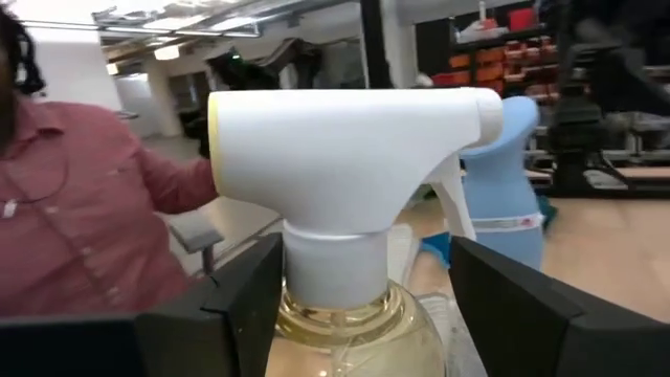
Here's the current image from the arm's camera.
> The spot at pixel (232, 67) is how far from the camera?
~63.8 cm
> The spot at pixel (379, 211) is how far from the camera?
~8.7 cm
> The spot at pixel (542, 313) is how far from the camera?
~6.5 cm
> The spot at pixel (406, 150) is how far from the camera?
~8.4 cm
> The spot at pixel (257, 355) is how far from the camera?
~8.0 cm
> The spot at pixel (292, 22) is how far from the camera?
~501.5 cm
